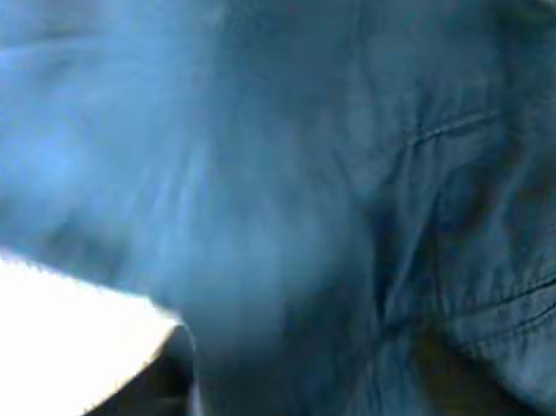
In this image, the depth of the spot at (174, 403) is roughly 0.078 m.
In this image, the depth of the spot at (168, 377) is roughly 0.072 m.
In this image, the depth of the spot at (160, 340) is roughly 0.224 m.
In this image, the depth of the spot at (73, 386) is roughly 0.227 m.
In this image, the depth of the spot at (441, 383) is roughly 0.075 m.
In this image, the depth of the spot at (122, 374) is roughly 0.229 m.
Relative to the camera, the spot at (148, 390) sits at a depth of 0.065 m.
